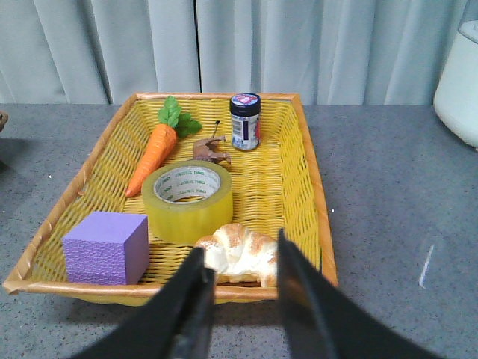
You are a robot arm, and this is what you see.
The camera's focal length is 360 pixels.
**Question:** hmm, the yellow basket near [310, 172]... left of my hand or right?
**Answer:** right

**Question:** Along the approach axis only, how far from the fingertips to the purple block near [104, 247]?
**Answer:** 19 cm

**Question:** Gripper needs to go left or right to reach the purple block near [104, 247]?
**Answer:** left

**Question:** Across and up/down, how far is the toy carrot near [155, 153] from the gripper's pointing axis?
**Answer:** left by 12 cm and down by 9 cm

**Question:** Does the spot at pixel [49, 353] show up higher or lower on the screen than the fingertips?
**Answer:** lower

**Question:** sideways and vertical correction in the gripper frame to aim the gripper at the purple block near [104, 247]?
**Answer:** left by 12 cm and down by 11 cm

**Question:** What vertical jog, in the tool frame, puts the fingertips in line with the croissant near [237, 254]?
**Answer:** down by 13 cm

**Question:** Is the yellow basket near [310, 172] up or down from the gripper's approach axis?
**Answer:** down

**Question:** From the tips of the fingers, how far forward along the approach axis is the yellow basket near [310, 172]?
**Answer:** 31 cm

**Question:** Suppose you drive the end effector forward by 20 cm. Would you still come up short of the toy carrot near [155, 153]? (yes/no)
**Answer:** yes

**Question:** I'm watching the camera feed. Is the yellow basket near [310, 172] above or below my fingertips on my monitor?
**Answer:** above

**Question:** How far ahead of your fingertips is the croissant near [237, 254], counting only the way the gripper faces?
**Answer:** 21 cm

